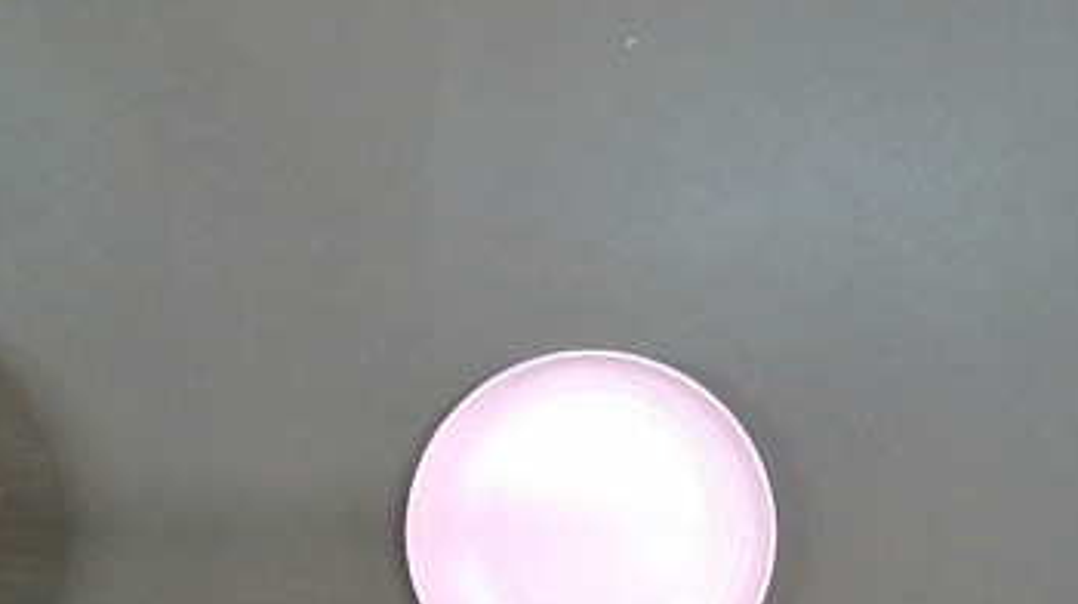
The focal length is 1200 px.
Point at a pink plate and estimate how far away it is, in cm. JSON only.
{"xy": [589, 497], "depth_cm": 65.1}
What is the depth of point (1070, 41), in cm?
64.4
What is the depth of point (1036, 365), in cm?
65.5
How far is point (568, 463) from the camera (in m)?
0.65
